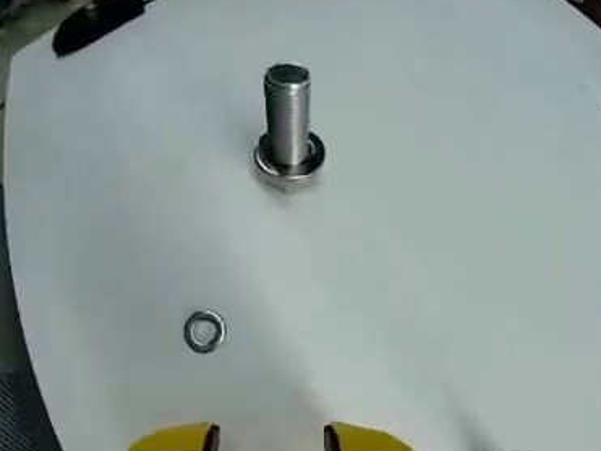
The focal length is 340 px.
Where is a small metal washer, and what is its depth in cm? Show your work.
Position in the image: (204, 330)
Opposite edges: (183, 331), (225, 331)
Size in the image = 225 - 183 = 42 px
Physical size ~ 2.0 cm
Distance = focal length * physical size / size in the image = 340 * 2.0 / 42 = 16.2 cm
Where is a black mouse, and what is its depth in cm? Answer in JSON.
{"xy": [98, 23], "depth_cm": 26.8}
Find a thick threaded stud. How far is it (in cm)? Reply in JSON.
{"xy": [284, 127], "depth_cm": 13.9}
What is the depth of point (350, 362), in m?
0.145
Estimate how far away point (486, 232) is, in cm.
16.1
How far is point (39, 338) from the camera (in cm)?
16.2
